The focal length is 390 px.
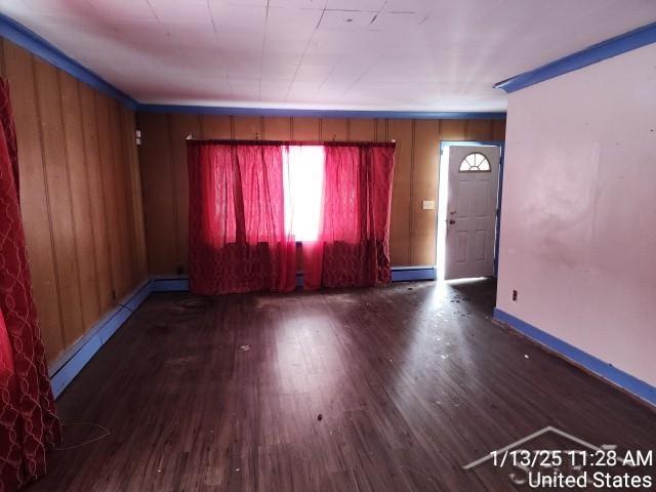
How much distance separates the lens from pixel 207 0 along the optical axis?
2.06 m

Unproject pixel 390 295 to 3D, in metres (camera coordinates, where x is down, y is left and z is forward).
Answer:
(0.65, -0.81, 5.14)

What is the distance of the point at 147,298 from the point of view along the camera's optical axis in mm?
4926

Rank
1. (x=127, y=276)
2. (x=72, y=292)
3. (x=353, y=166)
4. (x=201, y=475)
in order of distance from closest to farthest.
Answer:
(x=201, y=475) → (x=72, y=292) → (x=127, y=276) → (x=353, y=166)

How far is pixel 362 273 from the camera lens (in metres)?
5.55

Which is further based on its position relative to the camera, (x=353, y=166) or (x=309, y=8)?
(x=353, y=166)

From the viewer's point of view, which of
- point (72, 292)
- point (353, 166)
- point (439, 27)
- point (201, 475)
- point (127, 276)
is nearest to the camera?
point (201, 475)

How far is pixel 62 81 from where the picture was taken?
117 inches

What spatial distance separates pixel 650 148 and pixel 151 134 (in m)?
5.03

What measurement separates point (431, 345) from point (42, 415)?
9.24 ft

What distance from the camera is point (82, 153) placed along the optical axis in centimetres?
333

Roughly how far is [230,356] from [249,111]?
3.22 meters

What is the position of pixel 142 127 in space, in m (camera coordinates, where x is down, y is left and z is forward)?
(-1.50, 2.34, 4.99)

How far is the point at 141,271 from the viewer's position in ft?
16.2

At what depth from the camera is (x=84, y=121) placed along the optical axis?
3.39 m

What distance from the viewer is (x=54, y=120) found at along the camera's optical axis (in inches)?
112

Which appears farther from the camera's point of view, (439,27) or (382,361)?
(382,361)

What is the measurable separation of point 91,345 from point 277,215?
2648mm

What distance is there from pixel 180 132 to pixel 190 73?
5.65ft

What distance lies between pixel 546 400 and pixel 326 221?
11.2ft

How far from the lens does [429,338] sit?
3.69 metres

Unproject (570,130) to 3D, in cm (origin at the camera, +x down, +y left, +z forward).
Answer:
(-92, -193, 314)

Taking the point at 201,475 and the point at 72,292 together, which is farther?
the point at 72,292
